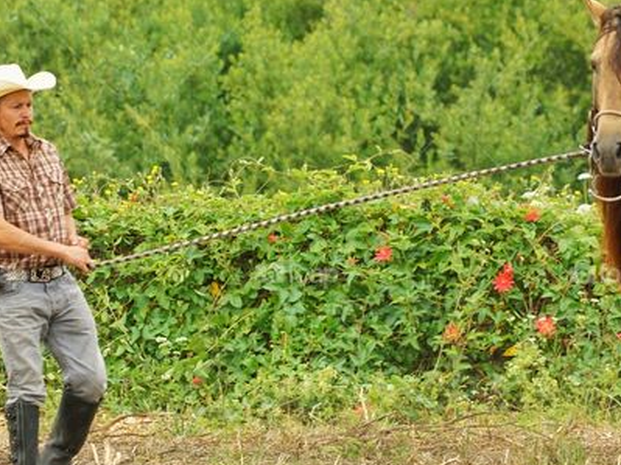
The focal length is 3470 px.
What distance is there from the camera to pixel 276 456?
19695mm

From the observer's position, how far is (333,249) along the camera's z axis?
77.8 feet

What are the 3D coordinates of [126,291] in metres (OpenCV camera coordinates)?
(-1.28, 0.41, 24.25)

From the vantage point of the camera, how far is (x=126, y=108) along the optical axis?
58901 mm

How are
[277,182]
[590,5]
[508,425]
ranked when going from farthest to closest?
[277,182] > [508,425] > [590,5]

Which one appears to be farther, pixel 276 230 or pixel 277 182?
pixel 277 182

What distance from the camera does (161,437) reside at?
21.4m

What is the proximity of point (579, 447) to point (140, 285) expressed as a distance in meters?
5.91

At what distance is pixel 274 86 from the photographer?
199 feet

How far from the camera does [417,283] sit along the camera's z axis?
2359cm

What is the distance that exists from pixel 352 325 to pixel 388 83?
3461 cm

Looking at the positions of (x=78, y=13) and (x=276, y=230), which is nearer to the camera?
(x=276, y=230)

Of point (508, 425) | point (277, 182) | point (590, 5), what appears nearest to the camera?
point (590, 5)

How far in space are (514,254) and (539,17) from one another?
35694mm

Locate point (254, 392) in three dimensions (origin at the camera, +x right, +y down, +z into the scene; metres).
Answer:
(-0.37, 1.06, 23.06)

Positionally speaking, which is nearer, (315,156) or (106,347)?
(106,347)

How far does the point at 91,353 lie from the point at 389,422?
5575mm

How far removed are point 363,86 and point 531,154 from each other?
398cm

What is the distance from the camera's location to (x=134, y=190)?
25.1 meters

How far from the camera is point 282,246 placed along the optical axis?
78.3 ft

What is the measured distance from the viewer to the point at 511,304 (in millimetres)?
23607

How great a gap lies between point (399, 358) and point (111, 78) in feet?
125

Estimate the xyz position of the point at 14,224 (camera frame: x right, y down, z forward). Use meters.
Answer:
(-1.36, -0.04, 15.97)
